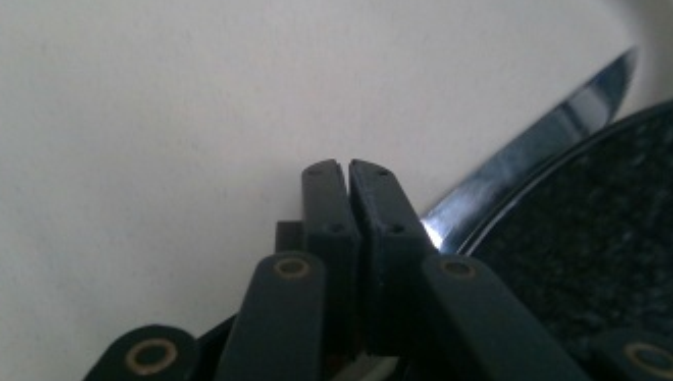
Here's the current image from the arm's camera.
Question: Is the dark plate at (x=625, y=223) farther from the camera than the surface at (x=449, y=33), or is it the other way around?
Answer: surface at (x=449, y=33)

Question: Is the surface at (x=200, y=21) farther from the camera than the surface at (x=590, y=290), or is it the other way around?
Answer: surface at (x=200, y=21)

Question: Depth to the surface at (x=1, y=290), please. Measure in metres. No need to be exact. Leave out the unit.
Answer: 0.12

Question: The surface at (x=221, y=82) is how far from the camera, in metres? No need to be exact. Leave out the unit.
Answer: 0.13

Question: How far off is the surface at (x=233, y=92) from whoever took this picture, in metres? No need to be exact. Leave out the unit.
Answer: 0.13

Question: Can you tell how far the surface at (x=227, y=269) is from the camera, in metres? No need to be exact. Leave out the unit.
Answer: 0.12

